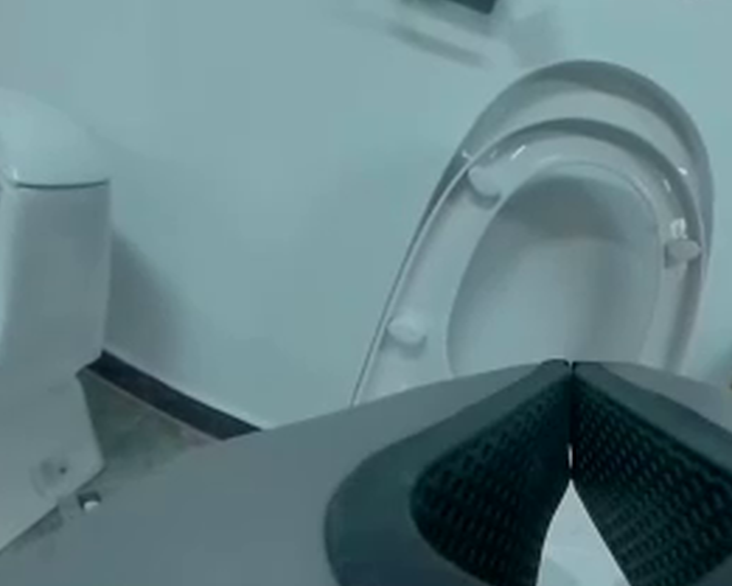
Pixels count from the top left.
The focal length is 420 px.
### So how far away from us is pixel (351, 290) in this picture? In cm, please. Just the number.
83.8

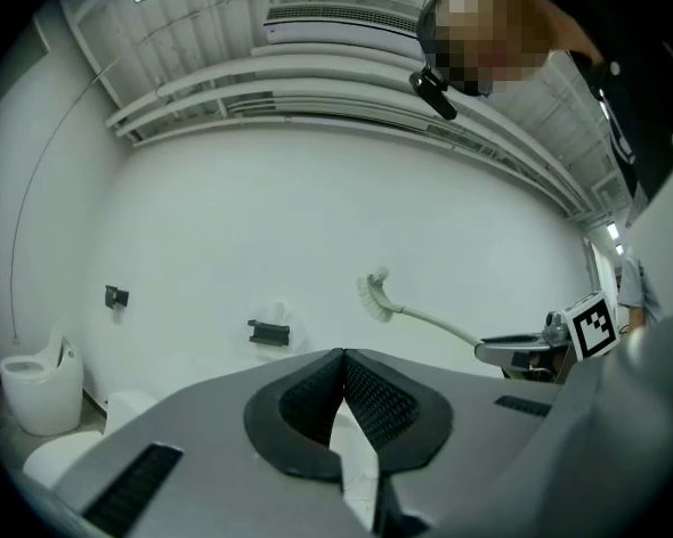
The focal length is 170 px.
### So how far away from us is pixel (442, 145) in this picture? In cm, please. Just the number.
110.1

